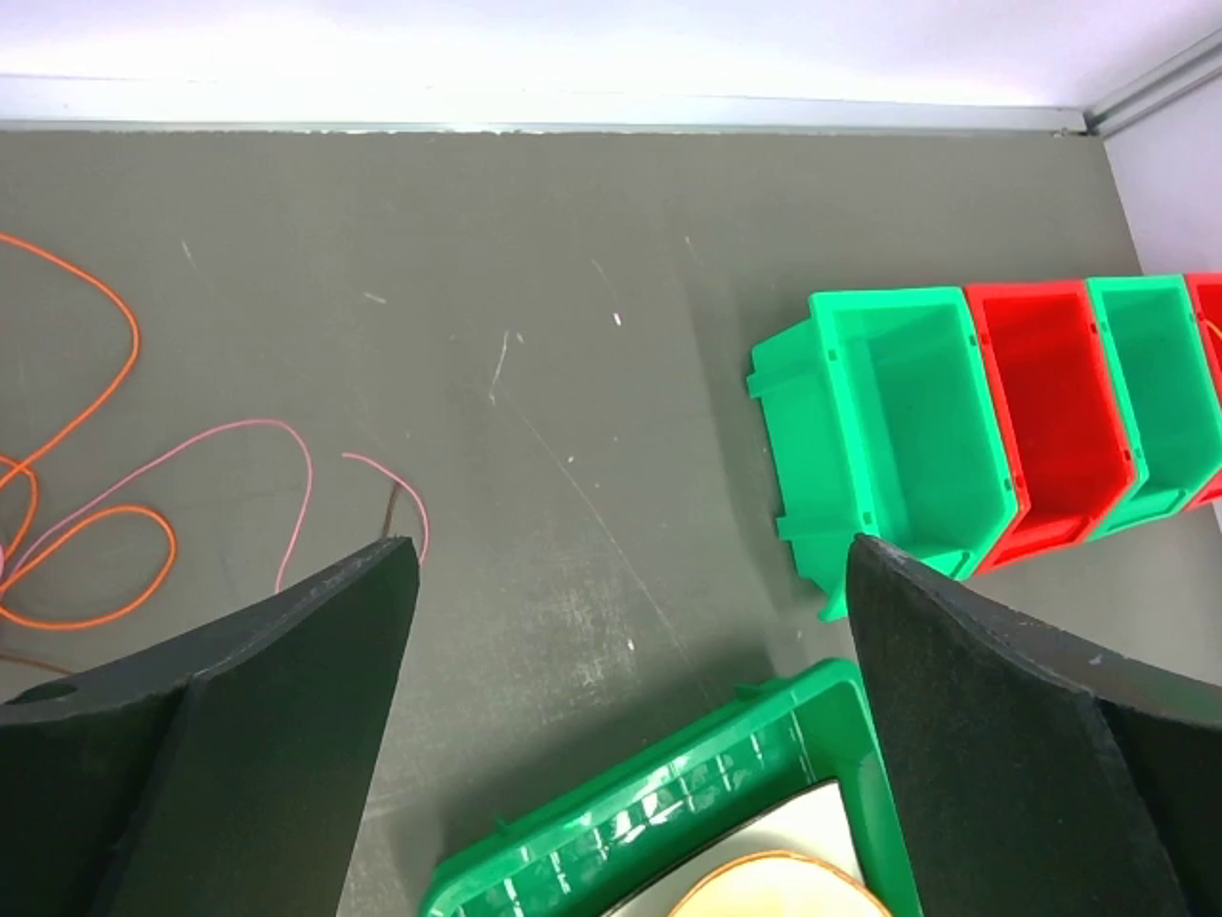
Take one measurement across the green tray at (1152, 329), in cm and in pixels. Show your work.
Actual span ≈ 18.0 cm
Edges: (1152, 277), (1158, 517)
Span in the image = √((1158 − 1152)² + (517 − 277)²) = 240 px
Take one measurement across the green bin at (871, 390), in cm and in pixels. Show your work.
Actual span ≈ 13.0 cm
Edges: (778, 468), (993, 414)
Span in the image = √((993 − 778)² + (468 − 414)²) = 222 px
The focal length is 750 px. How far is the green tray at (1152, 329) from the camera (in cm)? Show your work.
Depth = focal length × actual span ÷ span in the image = 750 × 18.0 ÷ 240 = 56.2 cm
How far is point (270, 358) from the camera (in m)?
0.357
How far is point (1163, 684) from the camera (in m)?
0.075
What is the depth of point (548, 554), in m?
0.398
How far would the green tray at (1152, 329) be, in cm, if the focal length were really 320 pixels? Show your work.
Depth = focal length × actual span ÷ span in the image = 320 × 18.0 ÷ 240 = 24.0 cm
